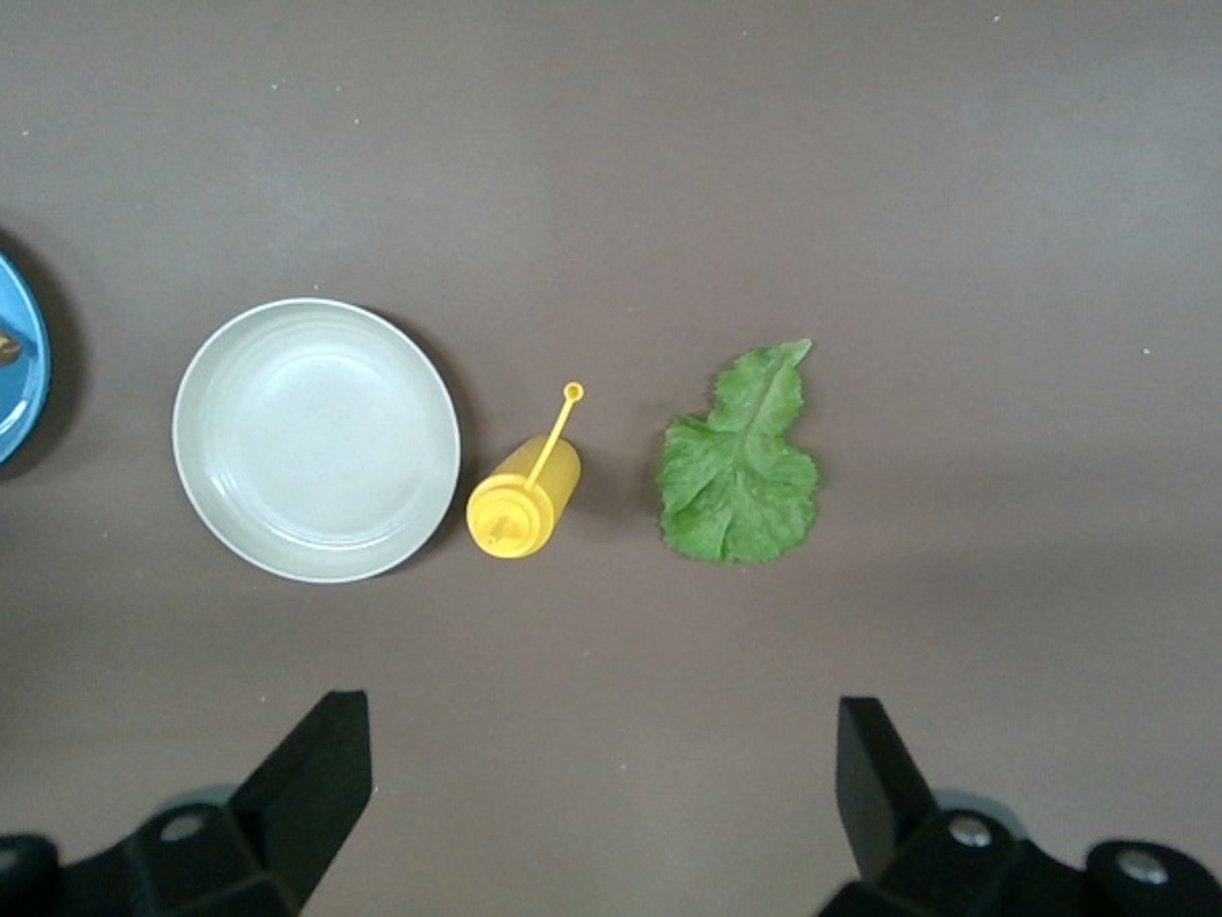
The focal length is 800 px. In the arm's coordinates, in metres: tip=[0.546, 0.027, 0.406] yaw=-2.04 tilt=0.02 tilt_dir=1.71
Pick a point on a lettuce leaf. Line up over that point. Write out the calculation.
Lettuce leaf: at (737, 488)
Going straight down, the gripper lands at: (649, 437)
Error right in the picture ≈ 0.060 m
Error up in the picture ≈ -0.035 m
Picture right, in the arm's axes = (cos(yaw), sin(yaw)) = (cos(-2.04), sin(-2.04)) = (-0.452, -0.892)
Picture up, in the arm's axes = (-sin(yaw), cos(yaw)) = (0.892, -0.452)
Move = error right × picture right + error up × picture up = 0.060 × (-0.452, -0.892) + (-0.035) × (0.892, -0.452) = (-0.058, -0.038) m
Goal = tip + move = (0.546, 0.027) + (-0.058, -0.038) = (0.488, -0.011) m
Distance to move = √((-0.058)² + (-0.038)²) = 0.069 m
Lined up before the move (within 0.02 m)? 0.069 ≥ 0.02, so no
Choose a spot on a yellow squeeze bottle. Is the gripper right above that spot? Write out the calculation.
Yellow squeeze bottle: at (515, 509)
Going straight down, the gripper lands at: (649, 437)
Error right in the picture ≈ -0.068 m
Error up in the picture ≈ -0.016 m
Picture right, in the arm's axes = (cos(yaw), sin(yaw)) = (cos(-2.04), sin(-2.04)) = (-0.452, -0.892)
Picture up, in the arm's axes = (-sin(yaw), cos(yaw)) = (0.892, -0.452)
Move = error right × picture right + error up × picture up = -0.068 × (-0.452, -0.892) + (-0.016) × (0.892, -0.452) = (0.016, 0.068) m
Goal = tip + move = (0.546, 0.027) + (0.016, 0.068) = (0.562, 0.095) m
Distance to move = √(0.016² + 0.068²) = 0.070 m
Lined up (within 0.02 m)? 0.070 ≥ 0.02, so no
